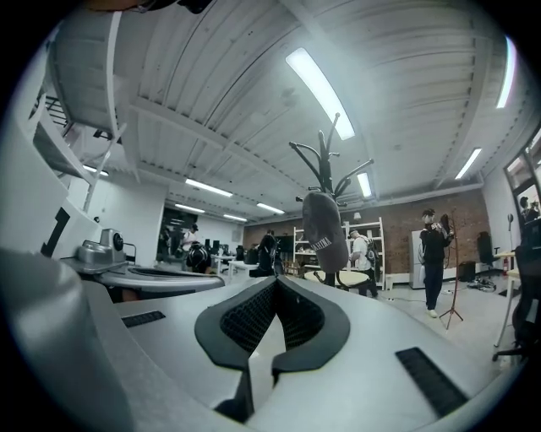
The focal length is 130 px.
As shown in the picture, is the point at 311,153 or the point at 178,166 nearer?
the point at 311,153

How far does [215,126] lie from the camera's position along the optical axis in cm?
163.6

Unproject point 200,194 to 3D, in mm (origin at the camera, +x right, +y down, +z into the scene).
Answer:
(-2468, -718, 3820)

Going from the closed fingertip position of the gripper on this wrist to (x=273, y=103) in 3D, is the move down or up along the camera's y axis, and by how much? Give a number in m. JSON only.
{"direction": "up", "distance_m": 1.487}

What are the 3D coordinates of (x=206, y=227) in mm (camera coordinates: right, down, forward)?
(-2435, 397, 4171)

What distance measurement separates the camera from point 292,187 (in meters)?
3.213

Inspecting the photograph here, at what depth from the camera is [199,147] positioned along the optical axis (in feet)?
6.661

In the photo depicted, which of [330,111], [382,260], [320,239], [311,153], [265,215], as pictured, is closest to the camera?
[320,239]

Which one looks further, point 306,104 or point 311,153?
point 311,153

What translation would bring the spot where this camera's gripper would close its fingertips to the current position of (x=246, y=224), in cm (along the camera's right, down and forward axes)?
(-112.3, 28.5, 474.2)

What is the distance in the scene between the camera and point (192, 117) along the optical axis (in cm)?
142.2

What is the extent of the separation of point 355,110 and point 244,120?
59.01 inches

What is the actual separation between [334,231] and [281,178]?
2.689 meters

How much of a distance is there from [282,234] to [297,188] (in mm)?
2263

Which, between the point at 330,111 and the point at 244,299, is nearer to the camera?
the point at 244,299

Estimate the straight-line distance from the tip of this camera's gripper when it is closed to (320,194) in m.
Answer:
0.353

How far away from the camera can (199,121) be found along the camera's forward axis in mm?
1503

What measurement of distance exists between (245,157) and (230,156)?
41.0 cm

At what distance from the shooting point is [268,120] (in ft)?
5.127

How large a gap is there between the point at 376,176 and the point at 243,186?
3.364 metres

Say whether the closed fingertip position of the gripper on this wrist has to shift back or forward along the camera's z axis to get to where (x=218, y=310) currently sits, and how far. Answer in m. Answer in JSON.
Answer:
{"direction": "back", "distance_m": 0.057}

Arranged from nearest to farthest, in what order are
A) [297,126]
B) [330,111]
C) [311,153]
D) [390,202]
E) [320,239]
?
[320,239] < [330,111] < [297,126] < [311,153] < [390,202]

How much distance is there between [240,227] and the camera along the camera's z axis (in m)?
4.810

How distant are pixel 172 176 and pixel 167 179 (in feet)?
0.510

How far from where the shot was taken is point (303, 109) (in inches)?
53.26

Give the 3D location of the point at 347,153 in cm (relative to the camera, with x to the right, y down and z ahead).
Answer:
(131.6, -115.2, 203.6)

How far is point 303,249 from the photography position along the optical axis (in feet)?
14.814
